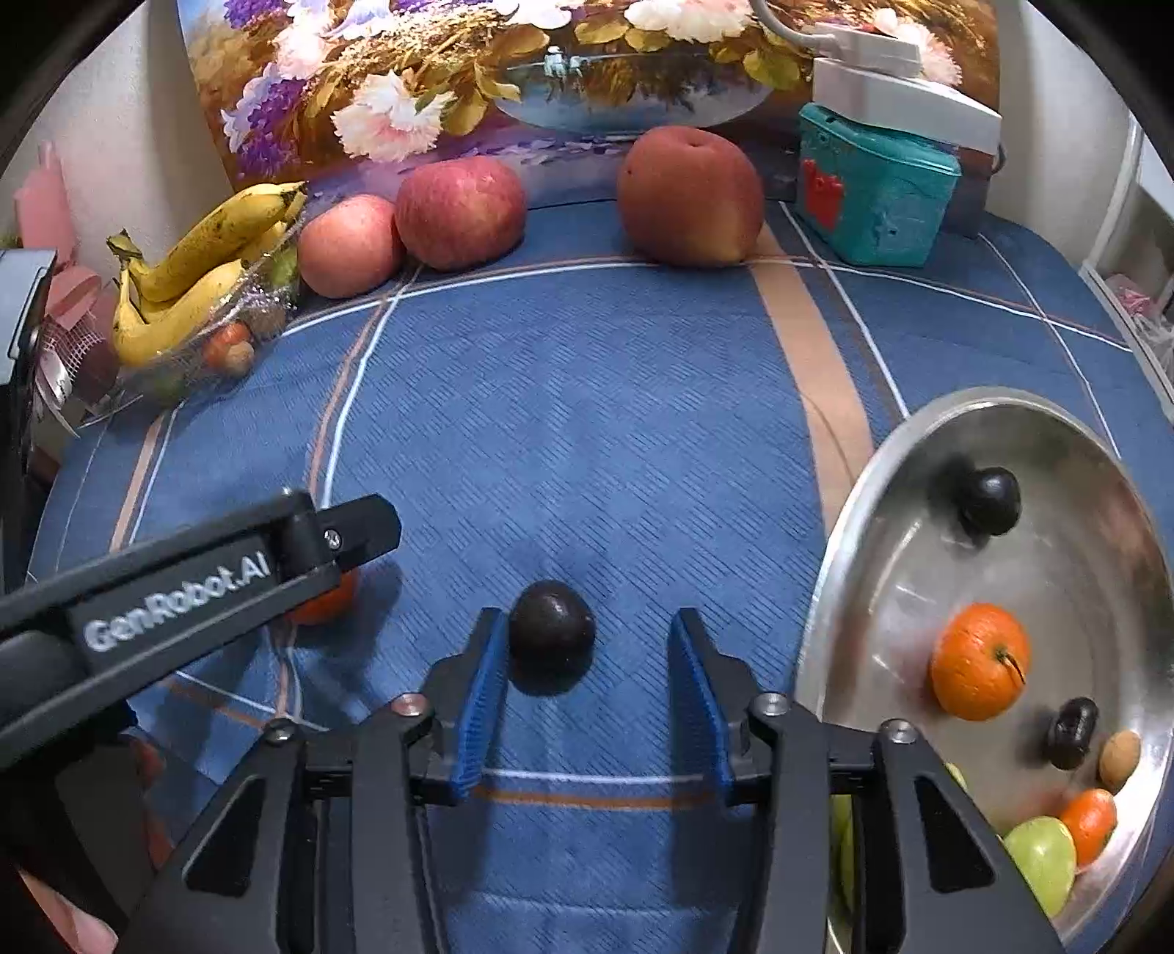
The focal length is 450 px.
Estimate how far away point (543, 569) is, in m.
0.14
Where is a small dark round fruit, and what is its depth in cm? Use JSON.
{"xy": [552, 624], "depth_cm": 12.1}
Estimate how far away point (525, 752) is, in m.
0.12
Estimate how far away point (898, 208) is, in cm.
15.6
